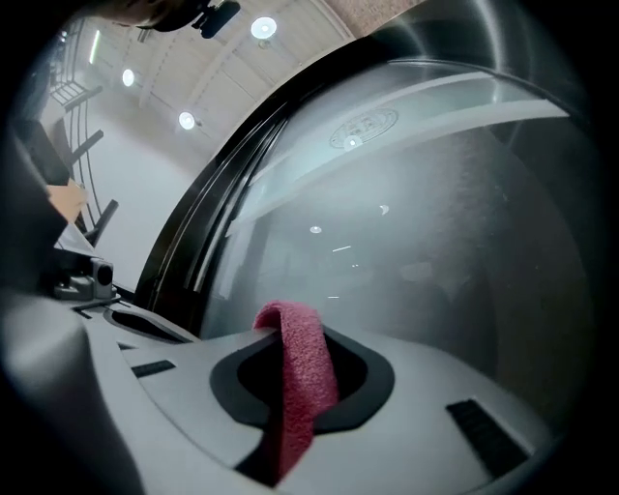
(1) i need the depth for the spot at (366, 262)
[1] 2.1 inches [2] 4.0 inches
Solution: [2] 4.0 inches
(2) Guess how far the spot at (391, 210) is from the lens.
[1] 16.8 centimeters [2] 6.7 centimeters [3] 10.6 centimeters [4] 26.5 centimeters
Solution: [3] 10.6 centimeters
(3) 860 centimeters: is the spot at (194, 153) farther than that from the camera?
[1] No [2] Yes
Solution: [1] No
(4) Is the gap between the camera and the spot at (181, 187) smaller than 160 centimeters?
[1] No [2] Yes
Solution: [1] No
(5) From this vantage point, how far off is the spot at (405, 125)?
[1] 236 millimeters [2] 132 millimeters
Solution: [2] 132 millimeters
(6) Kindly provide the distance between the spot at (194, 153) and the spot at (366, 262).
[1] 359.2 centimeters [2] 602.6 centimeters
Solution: [2] 602.6 centimeters
